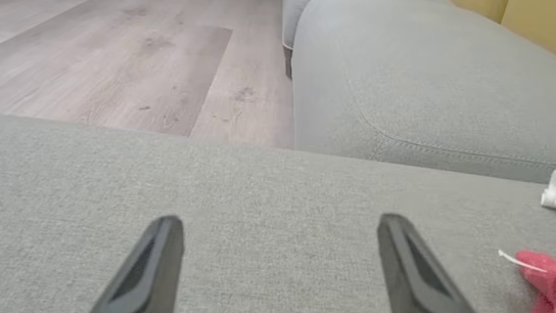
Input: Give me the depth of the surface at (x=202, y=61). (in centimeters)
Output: 180.9 cm
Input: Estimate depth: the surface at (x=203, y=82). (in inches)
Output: 63.6 in
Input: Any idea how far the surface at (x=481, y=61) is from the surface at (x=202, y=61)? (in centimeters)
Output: 116.4 cm
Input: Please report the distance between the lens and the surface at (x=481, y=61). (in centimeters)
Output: 82.8 cm
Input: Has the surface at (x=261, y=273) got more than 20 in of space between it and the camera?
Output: no
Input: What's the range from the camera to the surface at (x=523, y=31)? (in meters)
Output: 1.407 m
